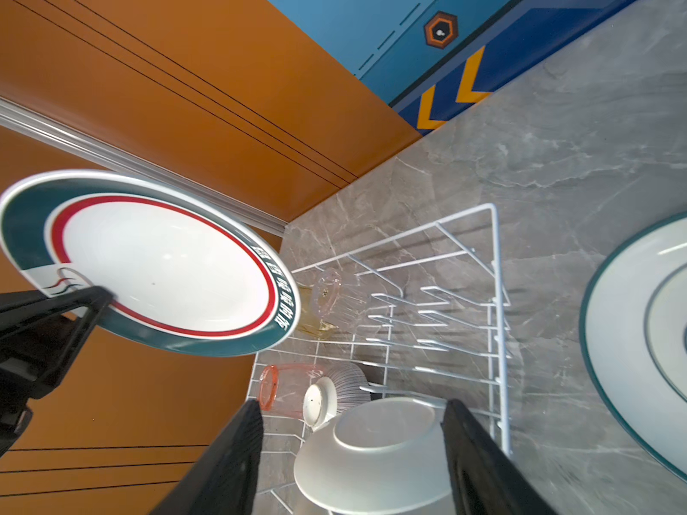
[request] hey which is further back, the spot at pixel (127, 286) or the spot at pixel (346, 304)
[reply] That would be the spot at pixel (346, 304).
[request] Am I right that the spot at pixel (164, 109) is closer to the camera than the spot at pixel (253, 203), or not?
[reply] Yes
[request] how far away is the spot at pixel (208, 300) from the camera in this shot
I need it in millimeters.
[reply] Depth: 239mm.
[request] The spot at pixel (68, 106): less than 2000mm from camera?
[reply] Yes
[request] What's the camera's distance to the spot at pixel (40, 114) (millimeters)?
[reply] The spot at pixel (40, 114) sits about 699mm away.
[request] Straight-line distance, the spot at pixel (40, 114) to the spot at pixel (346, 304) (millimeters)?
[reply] Looks like 857mm.
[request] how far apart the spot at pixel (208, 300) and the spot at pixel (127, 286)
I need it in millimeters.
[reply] Roughly 58mm in a straight line.
